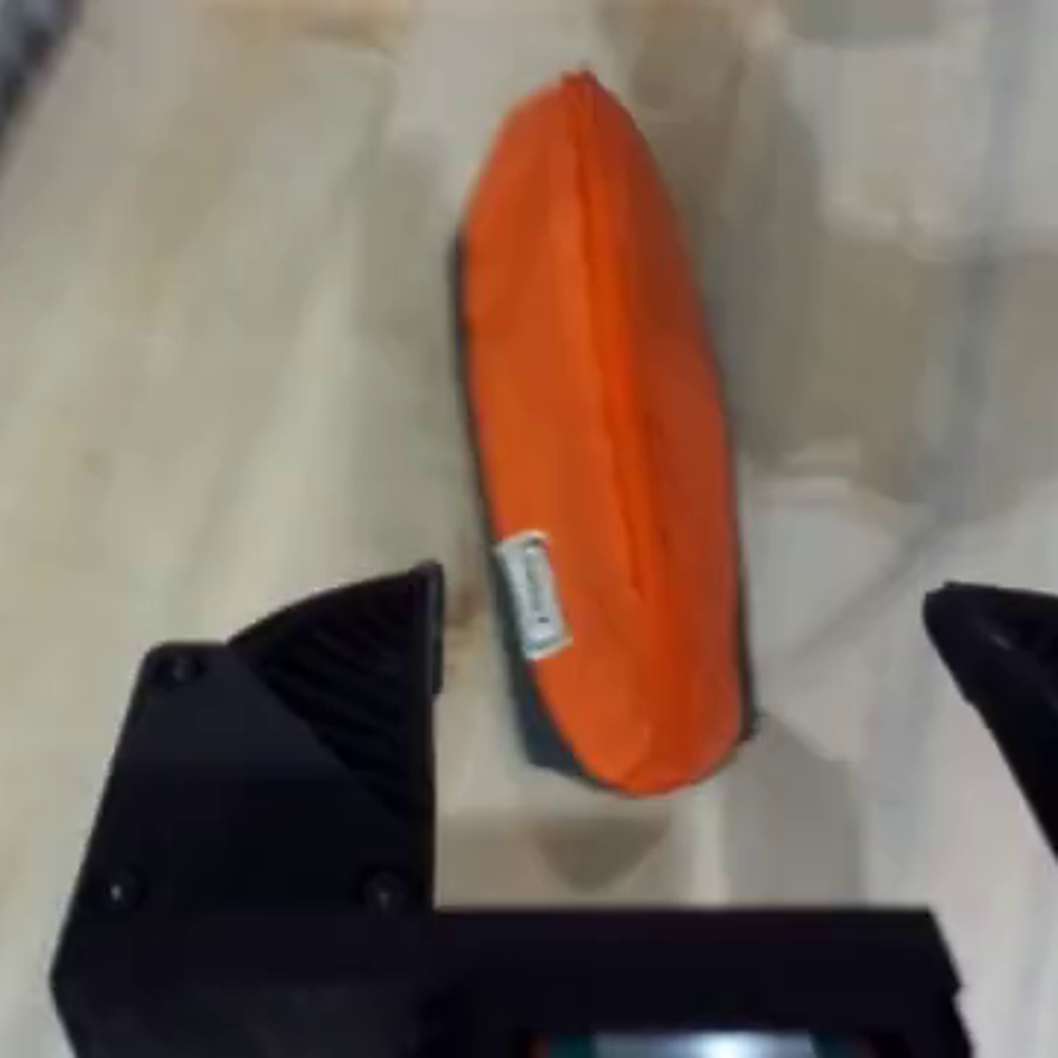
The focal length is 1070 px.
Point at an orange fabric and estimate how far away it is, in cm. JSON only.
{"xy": [603, 442], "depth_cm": 29.9}
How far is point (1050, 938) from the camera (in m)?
0.343
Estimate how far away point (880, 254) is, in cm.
41.8
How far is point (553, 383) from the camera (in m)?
0.316
